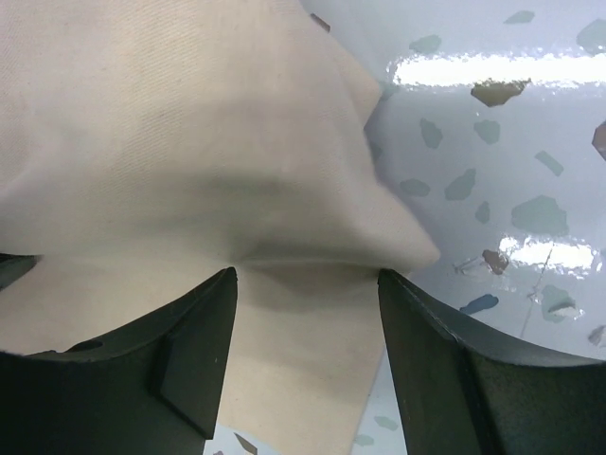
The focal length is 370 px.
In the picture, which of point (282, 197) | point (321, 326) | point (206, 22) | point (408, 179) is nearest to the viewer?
point (206, 22)

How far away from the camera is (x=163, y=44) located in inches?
4.32

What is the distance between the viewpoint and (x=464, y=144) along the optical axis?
14.0cm

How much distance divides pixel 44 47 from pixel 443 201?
151 millimetres

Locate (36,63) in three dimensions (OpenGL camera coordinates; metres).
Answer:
(-0.091, 0.057, -0.123)

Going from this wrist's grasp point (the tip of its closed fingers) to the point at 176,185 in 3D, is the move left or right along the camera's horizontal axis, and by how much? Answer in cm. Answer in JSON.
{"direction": "left", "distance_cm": 4.4}

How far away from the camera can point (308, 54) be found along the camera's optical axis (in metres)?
0.12

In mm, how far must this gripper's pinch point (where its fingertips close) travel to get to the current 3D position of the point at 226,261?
42

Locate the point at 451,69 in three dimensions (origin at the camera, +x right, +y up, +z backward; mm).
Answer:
(51, 59, -134)

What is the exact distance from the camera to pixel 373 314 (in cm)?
17.0

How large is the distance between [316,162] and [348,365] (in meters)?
0.11

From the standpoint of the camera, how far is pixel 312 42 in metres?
0.12

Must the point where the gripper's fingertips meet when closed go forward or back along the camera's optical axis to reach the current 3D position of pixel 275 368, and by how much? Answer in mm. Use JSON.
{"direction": "forward", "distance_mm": 51}

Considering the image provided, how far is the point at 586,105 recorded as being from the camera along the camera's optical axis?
0.12 m

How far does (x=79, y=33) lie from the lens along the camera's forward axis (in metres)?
0.12

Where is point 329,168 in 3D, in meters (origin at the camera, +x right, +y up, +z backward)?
(0.006, 0.022, -0.124)

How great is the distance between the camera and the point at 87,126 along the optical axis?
4.71 inches

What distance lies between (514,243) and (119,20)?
156 mm

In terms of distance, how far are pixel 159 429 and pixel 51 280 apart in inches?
6.35

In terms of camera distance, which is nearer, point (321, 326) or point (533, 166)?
point (533, 166)

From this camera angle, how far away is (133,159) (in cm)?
12.1

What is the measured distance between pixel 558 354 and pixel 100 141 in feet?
0.45

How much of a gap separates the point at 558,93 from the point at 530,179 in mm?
30

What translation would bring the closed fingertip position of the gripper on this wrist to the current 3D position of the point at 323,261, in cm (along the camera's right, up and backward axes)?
(0.7, 0.6, -0.7)

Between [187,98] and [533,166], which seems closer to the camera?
[187,98]

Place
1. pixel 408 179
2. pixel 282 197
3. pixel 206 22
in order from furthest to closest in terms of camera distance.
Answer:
pixel 408 179
pixel 282 197
pixel 206 22

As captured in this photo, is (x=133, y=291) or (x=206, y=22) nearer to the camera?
(x=206, y=22)
